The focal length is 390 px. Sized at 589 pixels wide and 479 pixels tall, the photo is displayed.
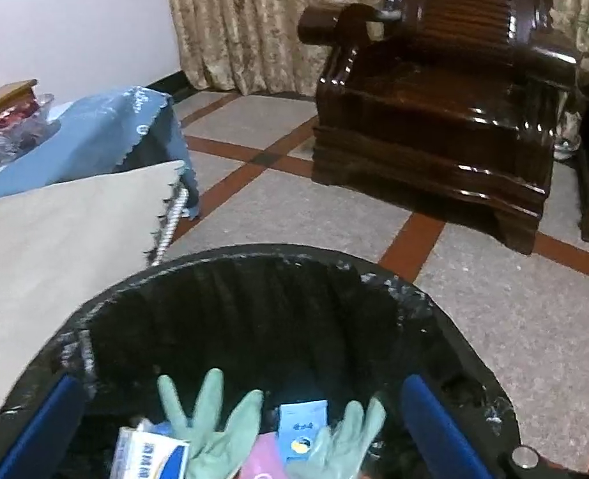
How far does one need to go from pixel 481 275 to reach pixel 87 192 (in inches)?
37.52

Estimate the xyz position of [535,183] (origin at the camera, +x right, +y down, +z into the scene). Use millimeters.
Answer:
(666, -163, 925)

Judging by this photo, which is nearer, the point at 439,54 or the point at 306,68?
the point at 439,54

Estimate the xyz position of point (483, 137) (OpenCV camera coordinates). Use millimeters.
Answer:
(520, -280, 959)

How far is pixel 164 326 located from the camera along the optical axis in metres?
0.341

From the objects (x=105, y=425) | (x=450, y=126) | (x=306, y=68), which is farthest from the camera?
(x=306, y=68)

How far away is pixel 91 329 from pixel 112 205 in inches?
9.96

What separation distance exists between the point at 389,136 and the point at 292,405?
37.63 inches

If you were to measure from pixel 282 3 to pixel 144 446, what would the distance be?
2.170 metres

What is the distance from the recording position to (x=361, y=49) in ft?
3.840

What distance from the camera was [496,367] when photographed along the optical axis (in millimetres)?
758

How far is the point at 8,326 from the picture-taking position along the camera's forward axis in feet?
1.095

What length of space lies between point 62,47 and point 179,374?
214.7 cm

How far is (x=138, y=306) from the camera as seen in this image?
32.8 cm

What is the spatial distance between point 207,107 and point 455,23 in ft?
4.876

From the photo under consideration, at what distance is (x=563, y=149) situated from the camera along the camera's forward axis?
1376 millimetres

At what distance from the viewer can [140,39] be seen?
6.970 ft

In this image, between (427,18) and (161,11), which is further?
(161,11)

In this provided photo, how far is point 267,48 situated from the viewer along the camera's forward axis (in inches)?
81.88

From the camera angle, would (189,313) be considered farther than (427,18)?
No

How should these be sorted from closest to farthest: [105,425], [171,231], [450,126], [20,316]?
[105,425], [20,316], [171,231], [450,126]

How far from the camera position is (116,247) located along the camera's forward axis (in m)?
0.427

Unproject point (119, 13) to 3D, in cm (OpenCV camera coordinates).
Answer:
(-100.4, -140.2, 192.2)
